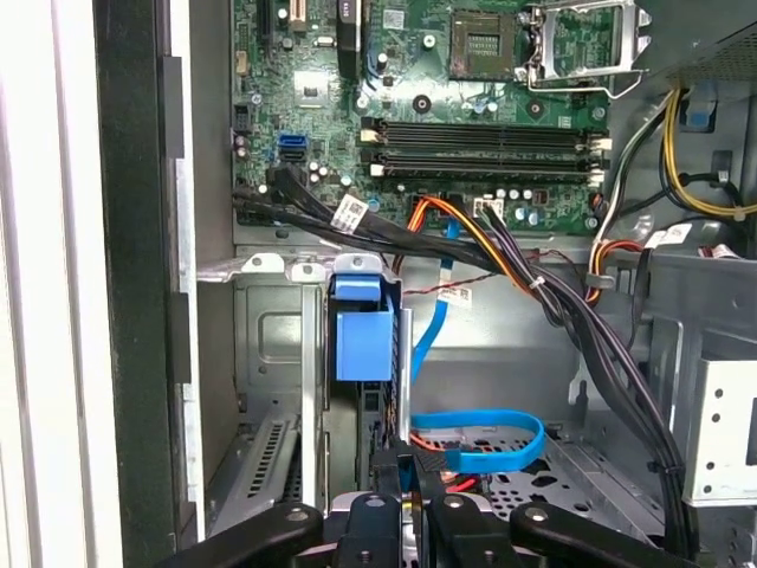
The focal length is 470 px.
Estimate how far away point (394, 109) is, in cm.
30.2
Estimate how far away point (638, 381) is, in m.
0.234
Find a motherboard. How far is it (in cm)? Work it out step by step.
Location: (398, 101)
Edge pixels: (233, 117), (607, 117)
Apparent size = 607 − 233 = 374 px
True size ≈ 24.4 cm
Distance from the camera = focal length × true size ÷ apparent size = 470 × 24.4 ÷ 374 = 30.7 cm
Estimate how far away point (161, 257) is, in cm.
15.1
